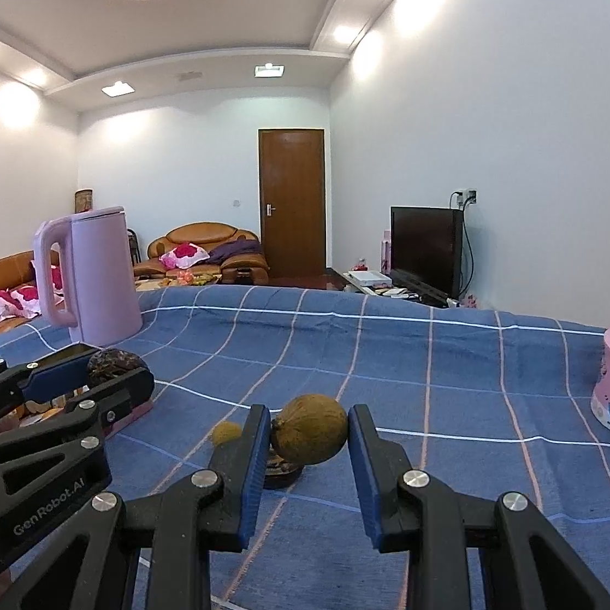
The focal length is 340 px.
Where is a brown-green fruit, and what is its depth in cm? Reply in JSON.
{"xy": [309, 430], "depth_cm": 11.2}
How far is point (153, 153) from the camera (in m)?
3.676
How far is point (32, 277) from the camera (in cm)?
234.8
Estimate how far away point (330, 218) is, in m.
4.433
